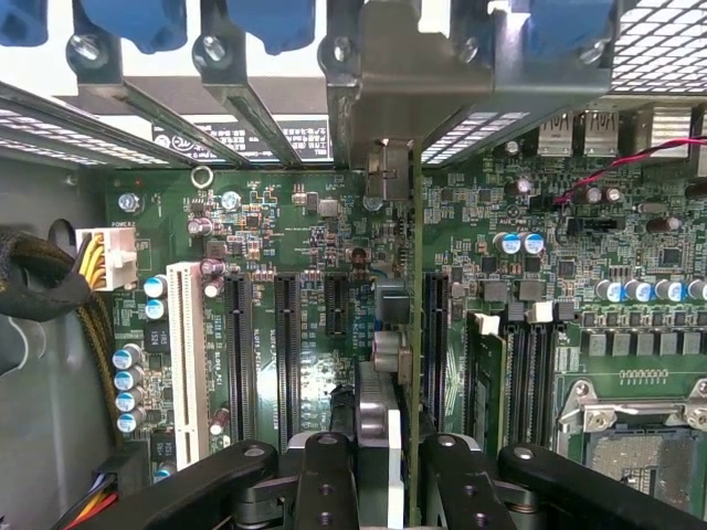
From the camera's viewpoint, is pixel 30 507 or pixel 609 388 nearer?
pixel 30 507

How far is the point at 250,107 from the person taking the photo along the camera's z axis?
8.8 cm

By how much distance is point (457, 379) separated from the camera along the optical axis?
0.189m

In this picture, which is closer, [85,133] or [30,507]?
[85,133]

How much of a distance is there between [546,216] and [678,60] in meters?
0.078

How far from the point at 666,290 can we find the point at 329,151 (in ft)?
0.497

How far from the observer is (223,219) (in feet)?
0.588

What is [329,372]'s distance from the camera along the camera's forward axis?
18.7 cm

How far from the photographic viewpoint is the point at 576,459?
194mm

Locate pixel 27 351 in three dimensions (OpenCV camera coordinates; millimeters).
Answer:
(-102, 26, 135)

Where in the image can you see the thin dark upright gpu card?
(411, 364)

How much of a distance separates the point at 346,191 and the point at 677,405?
6.84 inches

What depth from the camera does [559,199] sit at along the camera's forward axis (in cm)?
16.2

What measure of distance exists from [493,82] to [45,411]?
17.5 centimetres

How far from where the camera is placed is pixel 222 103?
0.082m

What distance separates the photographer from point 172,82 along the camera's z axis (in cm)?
7.5

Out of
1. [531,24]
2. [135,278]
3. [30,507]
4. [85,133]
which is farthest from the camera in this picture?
[135,278]

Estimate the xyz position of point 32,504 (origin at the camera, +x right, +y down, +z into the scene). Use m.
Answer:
(-0.109, 0.080, 0.146)
